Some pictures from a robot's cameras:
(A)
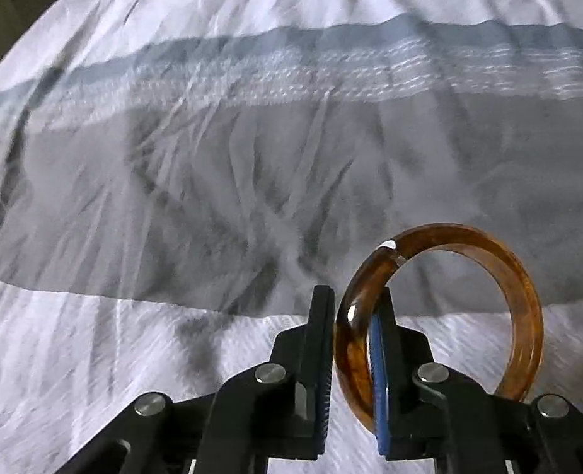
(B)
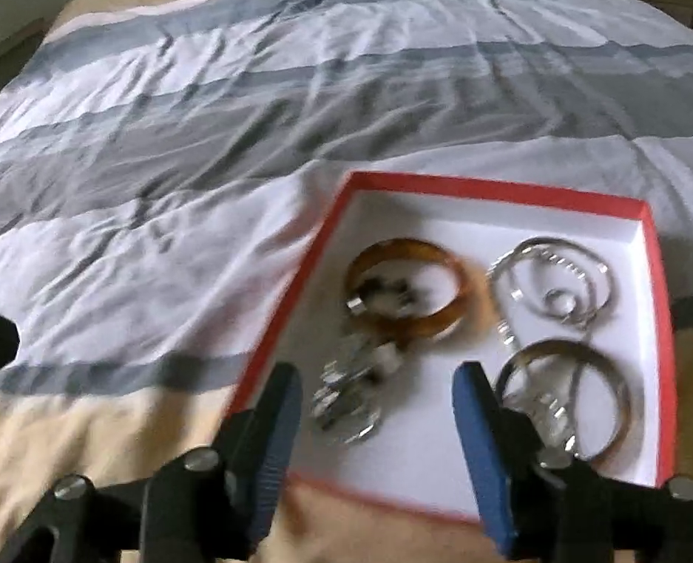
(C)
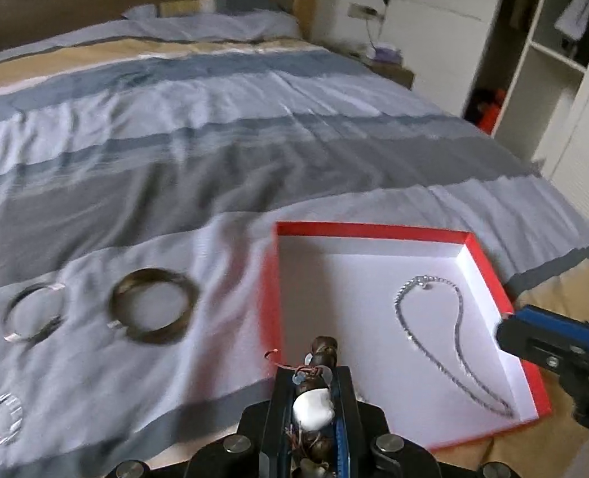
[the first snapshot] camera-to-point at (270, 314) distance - 7.5 inches
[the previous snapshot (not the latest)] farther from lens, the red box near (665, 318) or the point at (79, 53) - the point at (79, 53)
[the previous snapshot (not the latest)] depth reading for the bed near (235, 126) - 17.9 inches
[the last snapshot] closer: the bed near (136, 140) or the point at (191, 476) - the point at (191, 476)
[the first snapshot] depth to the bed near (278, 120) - 10.2 inches
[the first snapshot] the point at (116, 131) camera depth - 11.2 inches
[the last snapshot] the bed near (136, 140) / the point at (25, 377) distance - 15.4 inches
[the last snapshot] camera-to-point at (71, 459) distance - 6.2 inches
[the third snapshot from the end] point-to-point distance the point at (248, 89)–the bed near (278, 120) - 2.0 inches
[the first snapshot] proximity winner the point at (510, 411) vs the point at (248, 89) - the point at (510, 411)
